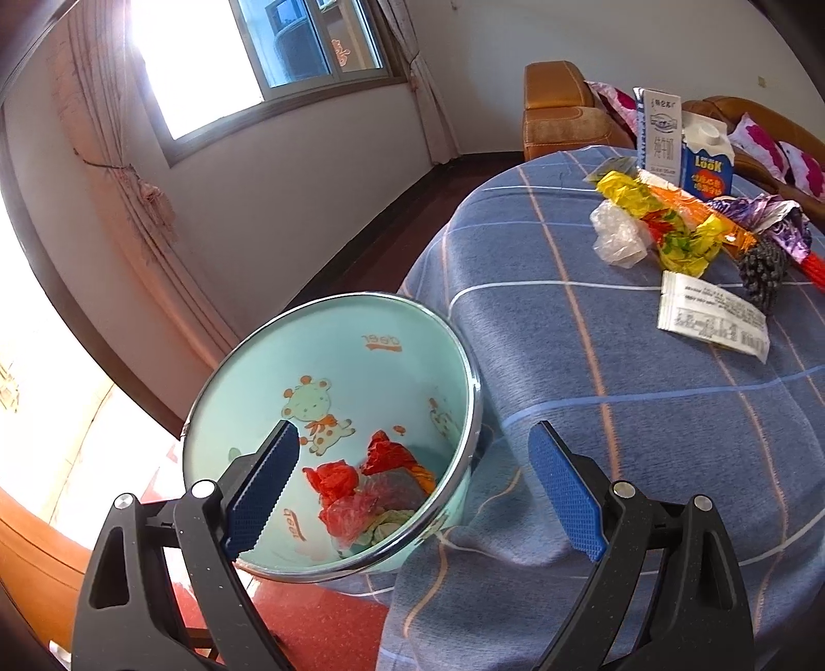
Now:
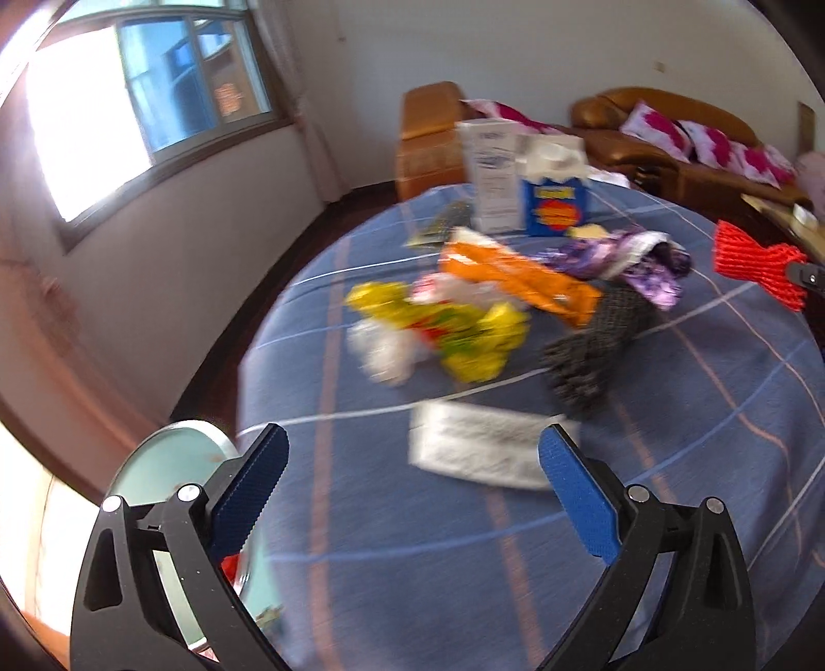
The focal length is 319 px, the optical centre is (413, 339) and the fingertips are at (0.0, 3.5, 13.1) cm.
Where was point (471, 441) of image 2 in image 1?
[708, 308]
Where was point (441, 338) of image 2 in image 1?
[666, 233]
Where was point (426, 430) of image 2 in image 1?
[674, 295]
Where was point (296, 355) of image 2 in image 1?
[510, 237]
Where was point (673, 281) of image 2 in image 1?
[803, 242]
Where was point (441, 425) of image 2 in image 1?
[686, 292]
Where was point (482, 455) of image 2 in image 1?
[716, 321]
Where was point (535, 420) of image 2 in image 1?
[744, 303]
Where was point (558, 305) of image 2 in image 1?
[728, 243]
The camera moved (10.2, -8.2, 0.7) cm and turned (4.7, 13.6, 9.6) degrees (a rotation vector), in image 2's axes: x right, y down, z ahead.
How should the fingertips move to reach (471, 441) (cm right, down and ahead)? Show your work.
Same point in image 1: (708, 308)
Lens distortion: too large to triangulate
Estimated depth ≈ 14.8 cm
Right of the camera ≈ 2.8 cm
Down from the camera ≈ 5.0 cm
From the fingertips = (right, down, depth) − fingertips = (2.8, 5.0, 14.8) − (0.0, 3.5, 13.1) = (2.8, 1.5, 1.7) cm
Between the fingers? no
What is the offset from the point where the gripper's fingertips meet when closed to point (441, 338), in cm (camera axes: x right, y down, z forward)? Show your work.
Same point in image 1: (666, 233)
Lens distortion: too large to triangulate
Estimated depth ≈ 19.1 cm
Right of the camera = (x − centre x) × depth / focal length = (441 − 413) × 19.1 / 319 = 1.7 cm
Down from the camera = (y − centre y) × depth / focal length = (338 − 339) × 19.1 / 319 = -0.1 cm
From the fingertips = (right, down, depth) − fingertips = (1.7, -0.1, 19.1) − (0.0, 3.5, 13.1) = (1.7, -3.6, 6.0) cm
Between the fingers? no
